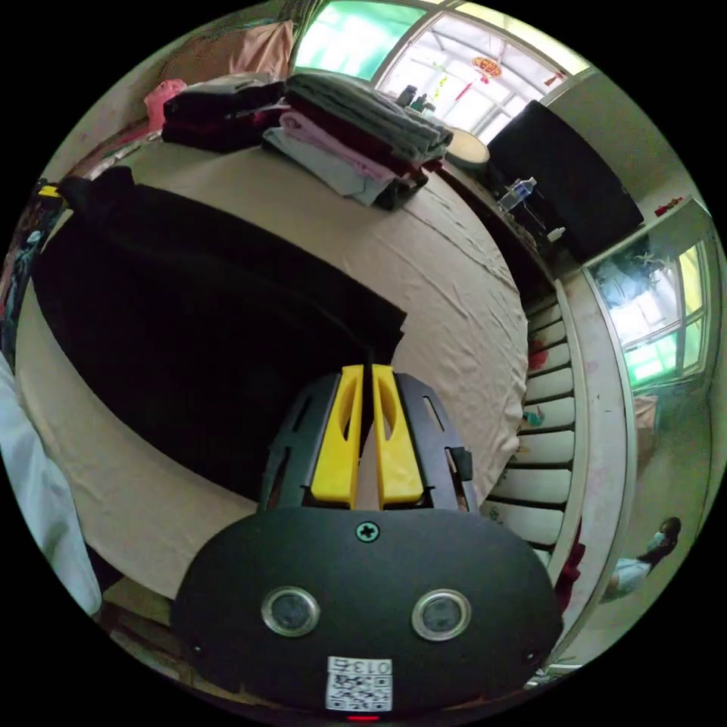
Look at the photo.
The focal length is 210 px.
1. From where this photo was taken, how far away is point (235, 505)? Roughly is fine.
About 20 centimetres.
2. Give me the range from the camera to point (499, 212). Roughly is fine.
About 85 centimetres.
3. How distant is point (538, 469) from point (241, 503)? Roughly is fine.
About 101 centimetres.
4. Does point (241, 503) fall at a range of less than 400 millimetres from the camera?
Yes.
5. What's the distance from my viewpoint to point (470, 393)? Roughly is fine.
About 40 centimetres.
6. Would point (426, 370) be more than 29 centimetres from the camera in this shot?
Yes.
